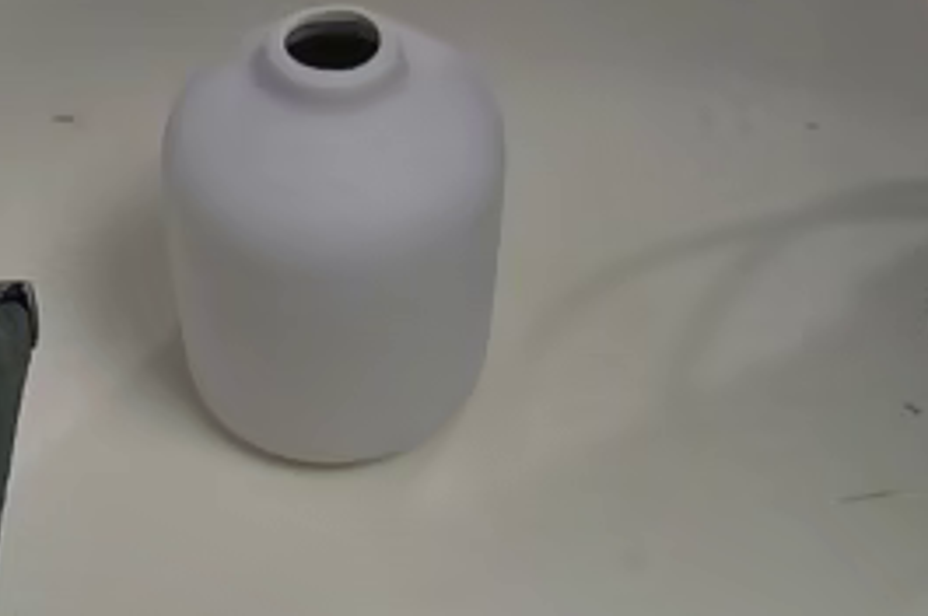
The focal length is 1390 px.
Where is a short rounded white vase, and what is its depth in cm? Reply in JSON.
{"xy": [334, 155], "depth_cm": 24.4}
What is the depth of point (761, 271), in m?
0.322
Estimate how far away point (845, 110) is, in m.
0.360
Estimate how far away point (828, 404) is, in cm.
29.6
